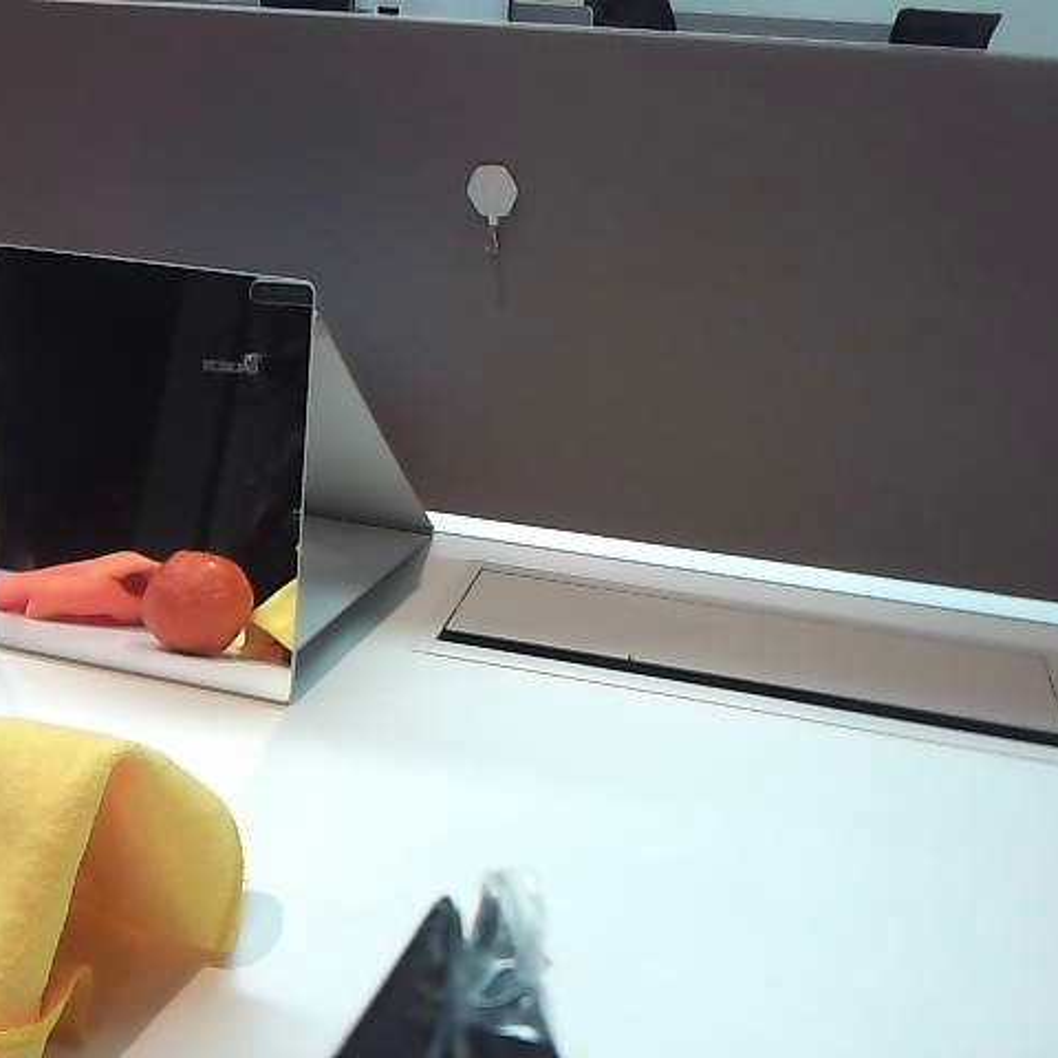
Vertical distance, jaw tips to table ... 27.4 cm
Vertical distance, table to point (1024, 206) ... 26.3 cm
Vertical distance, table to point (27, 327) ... 18.0 cm
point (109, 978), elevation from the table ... 0.0 cm
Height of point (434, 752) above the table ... 0.0 cm
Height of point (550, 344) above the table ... 15.4 cm
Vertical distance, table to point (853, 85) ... 31.8 cm
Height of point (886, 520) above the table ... 5.8 cm
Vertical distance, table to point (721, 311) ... 18.8 cm
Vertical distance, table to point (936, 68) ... 32.9 cm
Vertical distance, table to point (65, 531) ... 7.1 cm
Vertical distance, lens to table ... 35.1 cm
